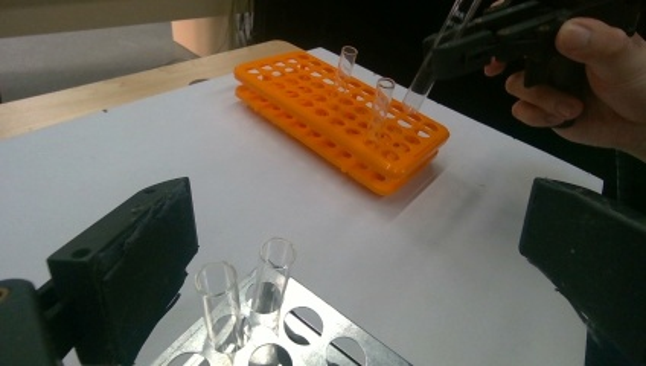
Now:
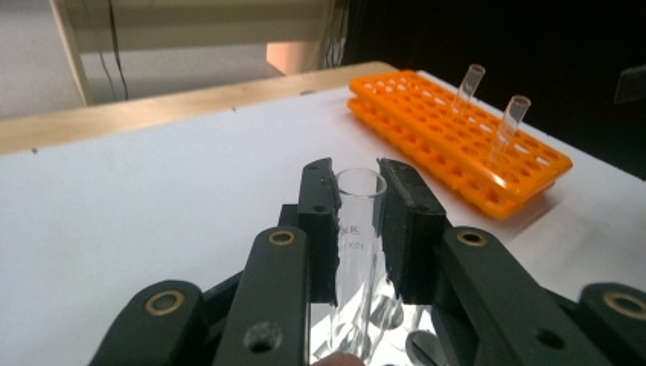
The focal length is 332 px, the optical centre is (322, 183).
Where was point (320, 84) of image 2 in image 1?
[213, 70]
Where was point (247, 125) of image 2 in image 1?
[121, 128]
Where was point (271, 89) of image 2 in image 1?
[155, 80]
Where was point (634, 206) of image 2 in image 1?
[506, 164]
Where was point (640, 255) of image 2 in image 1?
[507, 210]
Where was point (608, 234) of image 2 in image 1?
[484, 194]
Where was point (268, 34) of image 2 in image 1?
[168, 11]
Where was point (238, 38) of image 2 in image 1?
[132, 18]
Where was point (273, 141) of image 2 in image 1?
[152, 142]
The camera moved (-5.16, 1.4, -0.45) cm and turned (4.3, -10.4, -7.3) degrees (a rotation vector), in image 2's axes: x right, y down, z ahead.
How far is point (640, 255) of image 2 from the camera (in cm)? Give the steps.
Match in image 1: (507, 210)
Lens distortion: small
With the camera's turn undone = (507, 210) rotated by (-4.3, 10.4, 7.3) degrees = (591, 272)
Parallax in x = 591 - 640 = -49 px
Pixels from centre = 591 - 322 = 269 px
Depth = (focal length * move right - pixels from centre * move ahead) / parallax = (332 * (-5.16) - 269 * (-0.45)) / (-49) = (-1713.12 - (-121.05)) / (-49) = -1592.07 / (-49) = 32.5 cm
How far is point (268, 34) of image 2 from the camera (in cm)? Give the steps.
Match in image 1: (168, 11)
Lens distortion: small
With the camera's turn undone = (168, 11) rotated by (-4.3, 10.4, 7.3) degrees = (259, 37)
Parallax in x = 259 - 268 = -9 px, too small to triangulate
Depth ~ 167.0 cm
